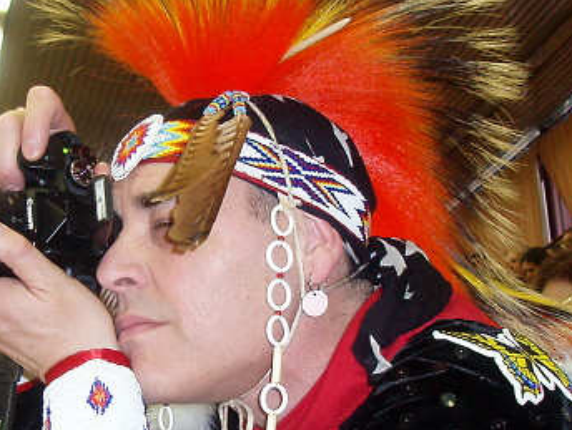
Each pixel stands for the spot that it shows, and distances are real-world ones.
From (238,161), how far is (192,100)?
14cm

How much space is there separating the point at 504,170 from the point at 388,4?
0.26 metres

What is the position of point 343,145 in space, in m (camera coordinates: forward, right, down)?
(1.30, 0.07, -0.08)

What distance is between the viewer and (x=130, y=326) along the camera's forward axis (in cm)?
116

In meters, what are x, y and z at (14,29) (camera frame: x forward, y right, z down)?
(6.82, -1.69, -1.16)

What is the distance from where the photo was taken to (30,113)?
127cm

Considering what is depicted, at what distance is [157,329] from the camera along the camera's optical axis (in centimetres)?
115

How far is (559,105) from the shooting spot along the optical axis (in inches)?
336

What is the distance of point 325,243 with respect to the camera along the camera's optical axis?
125cm

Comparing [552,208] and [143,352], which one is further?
[552,208]

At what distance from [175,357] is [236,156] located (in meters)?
0.22

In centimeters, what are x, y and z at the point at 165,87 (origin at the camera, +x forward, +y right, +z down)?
(137, -15, -16)

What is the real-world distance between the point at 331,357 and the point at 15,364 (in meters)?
0.35

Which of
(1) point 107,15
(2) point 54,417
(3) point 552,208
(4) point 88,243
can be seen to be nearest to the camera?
(2) point 54,417

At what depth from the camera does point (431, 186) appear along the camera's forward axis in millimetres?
1407

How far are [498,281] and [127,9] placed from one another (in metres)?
0.57

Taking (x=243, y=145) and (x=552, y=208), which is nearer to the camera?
(x=243, y=145)

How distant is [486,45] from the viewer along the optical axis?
139 centimetres

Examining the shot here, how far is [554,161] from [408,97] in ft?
25.2

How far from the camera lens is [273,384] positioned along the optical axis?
3.53 ft

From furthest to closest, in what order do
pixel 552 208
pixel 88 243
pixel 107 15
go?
1. pixel 552 208
2. pixel 107 15
3. pixel 88 243

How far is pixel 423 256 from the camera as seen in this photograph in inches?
48.8
